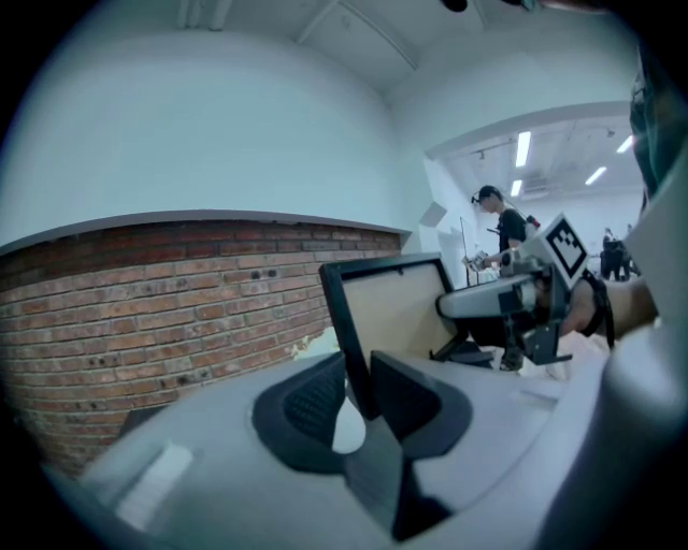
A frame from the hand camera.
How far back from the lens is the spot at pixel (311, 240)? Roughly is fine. The depth is 815 millimeters.
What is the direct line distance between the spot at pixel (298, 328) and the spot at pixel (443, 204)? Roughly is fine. Around 1502 millimeters.
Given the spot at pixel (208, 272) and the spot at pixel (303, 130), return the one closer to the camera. It looks like the spot at pixel (208, 272) is nearer.
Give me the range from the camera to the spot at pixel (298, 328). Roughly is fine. The spot at pixel (298, 328) sits about 735 millimeters away.
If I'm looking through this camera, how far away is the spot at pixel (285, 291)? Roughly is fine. Looks like 710 millimeters.
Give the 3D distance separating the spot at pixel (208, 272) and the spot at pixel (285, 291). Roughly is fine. I get 334 millimeters.
